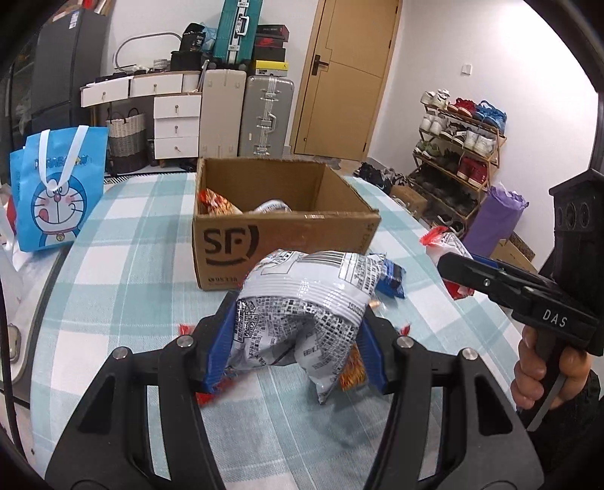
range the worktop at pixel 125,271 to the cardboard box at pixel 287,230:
293 millimetres
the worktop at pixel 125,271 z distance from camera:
321 millimetres
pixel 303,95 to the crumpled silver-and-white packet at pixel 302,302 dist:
2996 millimetres
